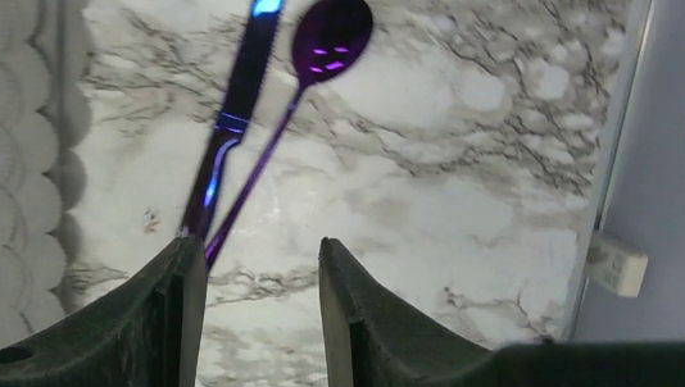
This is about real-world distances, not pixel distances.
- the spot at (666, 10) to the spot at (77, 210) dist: 0.399 m
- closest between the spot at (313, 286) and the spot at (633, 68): the spot at (313, 286)
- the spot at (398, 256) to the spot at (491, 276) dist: 0.068 m
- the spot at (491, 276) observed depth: 0.385 m
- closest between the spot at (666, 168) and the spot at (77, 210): the spot at (77, 210)
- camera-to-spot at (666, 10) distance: 0.389 m
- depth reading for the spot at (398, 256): 0.365 m
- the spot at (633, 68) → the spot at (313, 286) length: 0.275 m
